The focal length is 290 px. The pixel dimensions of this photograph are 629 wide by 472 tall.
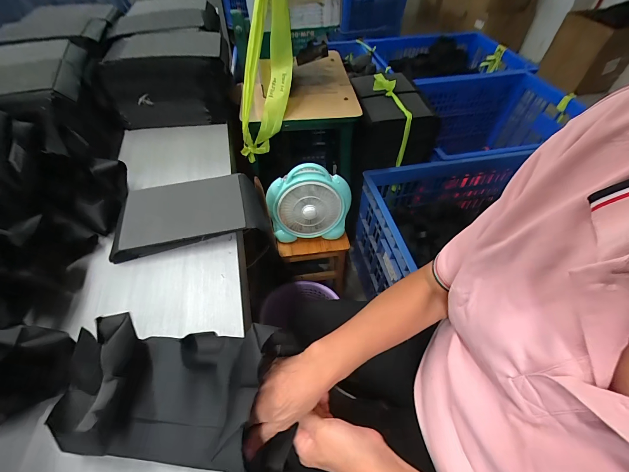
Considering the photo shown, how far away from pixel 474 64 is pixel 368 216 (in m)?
1.589

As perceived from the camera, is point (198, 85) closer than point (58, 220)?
No

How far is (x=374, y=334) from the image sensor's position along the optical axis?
1.227 feet

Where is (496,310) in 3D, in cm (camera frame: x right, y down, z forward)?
(16.4, 6.7, 27.0)

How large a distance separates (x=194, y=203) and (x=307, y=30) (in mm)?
530

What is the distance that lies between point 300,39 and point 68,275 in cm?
74.6

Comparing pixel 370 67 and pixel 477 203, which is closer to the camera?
pixel 477 203

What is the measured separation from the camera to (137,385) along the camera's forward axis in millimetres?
327

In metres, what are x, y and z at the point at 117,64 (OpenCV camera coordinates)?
(-0.429, -0.374, 0.633)

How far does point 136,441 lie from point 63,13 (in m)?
1.051

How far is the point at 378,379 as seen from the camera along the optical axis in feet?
1.700

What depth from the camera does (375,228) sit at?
41.99 inches

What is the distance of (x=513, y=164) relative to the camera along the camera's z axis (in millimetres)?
1186

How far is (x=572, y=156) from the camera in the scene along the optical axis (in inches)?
8.61

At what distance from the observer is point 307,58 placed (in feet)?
2.858

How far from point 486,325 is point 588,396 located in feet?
0.335

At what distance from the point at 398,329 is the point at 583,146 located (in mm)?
268

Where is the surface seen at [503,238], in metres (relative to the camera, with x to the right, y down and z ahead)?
(0.168, 0.002, 0.267)

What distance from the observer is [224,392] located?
1.137 feet

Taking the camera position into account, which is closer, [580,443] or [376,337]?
[580,443]

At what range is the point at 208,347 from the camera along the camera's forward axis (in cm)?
32.1

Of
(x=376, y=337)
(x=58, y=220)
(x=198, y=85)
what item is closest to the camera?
(x=376, y=337)

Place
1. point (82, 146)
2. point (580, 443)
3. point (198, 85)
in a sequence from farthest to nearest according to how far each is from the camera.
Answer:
point (198, 85) > point (82, 146) > point (580, 443)
